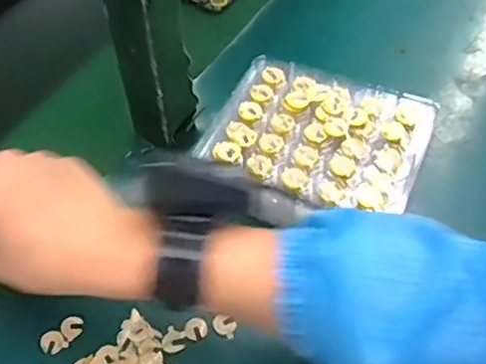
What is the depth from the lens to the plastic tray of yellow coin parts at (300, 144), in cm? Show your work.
Opposite edges: (214, 116), (419, 170)
Actual size across the line of sight ≈ 19.0 cm
Apparent size = sqrt((419 - 214)^2 + (170 - 116)^2) = 212 px
Focal length ≈ 600 px
Distance = focal length * actual size / apparent size = 600 * 19.0 / 212 = 53.8 cm
